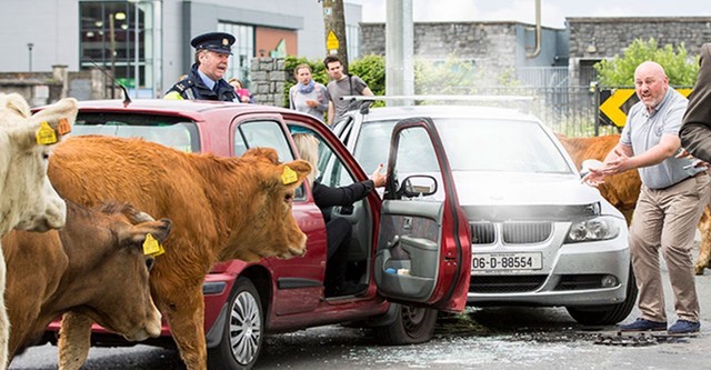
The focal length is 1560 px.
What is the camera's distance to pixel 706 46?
9906mm

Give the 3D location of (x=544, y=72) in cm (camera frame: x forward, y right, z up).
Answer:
(5666, 689, 408)

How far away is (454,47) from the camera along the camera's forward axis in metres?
59.6

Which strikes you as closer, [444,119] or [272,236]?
[272,236]

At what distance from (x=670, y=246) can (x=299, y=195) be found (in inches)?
127

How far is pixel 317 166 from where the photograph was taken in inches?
423

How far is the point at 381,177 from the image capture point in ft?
36.3

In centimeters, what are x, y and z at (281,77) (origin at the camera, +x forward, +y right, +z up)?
(3212, -152, 222)

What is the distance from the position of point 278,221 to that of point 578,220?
141 inches

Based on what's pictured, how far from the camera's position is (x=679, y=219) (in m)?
11.7

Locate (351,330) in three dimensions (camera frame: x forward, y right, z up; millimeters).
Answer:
(12305, -31, -1149)

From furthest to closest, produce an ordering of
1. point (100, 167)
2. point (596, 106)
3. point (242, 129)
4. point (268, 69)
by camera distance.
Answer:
point (268, 69)
point (596, 106)
point (242, 129)
point (100, 167)

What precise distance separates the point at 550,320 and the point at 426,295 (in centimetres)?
284

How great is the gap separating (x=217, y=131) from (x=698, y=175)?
426cm

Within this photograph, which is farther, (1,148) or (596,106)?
(596,106)

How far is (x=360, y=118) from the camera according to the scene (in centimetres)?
1324

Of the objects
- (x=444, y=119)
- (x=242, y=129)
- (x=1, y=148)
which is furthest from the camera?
(x=444, y=119)

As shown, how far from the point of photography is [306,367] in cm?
1016

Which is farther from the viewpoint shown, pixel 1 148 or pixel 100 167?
pixel 100 167

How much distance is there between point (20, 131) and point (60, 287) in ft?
5.01

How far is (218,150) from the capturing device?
9344mm

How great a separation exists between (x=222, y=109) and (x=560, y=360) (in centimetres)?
288

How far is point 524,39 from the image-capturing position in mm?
62344
